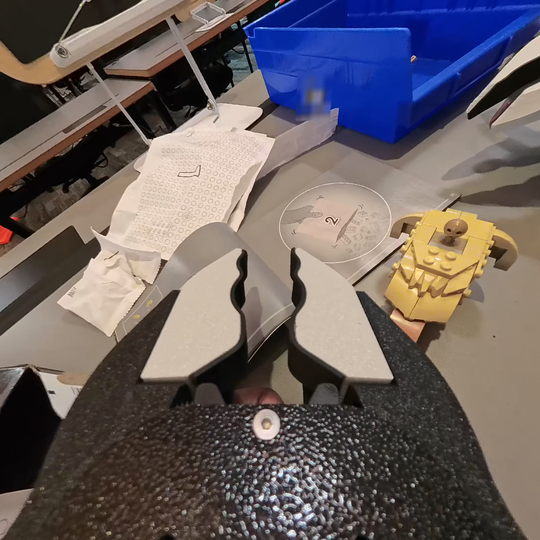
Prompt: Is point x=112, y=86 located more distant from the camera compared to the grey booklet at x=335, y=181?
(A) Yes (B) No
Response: A

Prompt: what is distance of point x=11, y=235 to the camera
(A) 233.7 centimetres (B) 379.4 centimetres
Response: A

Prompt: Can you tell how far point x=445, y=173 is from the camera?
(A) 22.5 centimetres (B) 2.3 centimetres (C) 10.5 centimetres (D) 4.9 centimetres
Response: A

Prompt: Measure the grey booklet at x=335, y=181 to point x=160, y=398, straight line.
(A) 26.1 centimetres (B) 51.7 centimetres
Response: A

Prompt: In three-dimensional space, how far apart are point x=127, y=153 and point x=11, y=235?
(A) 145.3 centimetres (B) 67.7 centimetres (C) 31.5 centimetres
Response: A

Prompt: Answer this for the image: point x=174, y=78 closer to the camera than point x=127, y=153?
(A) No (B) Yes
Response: B

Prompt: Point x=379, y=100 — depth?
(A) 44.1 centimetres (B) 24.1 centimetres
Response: B

